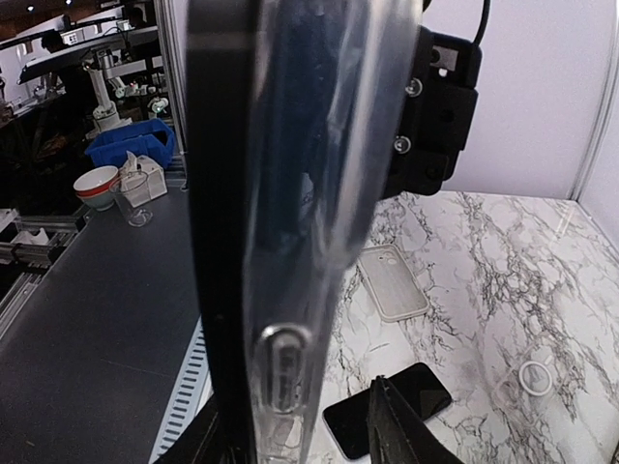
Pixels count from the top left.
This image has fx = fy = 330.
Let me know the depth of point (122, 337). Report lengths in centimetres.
~42.3 cm
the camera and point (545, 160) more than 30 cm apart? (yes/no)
Yes
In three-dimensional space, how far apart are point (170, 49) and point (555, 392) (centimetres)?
~91.5 cm
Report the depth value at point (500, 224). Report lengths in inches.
~23.9 in
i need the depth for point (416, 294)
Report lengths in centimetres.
~47.7 cm
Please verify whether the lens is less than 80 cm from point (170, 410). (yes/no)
Yes
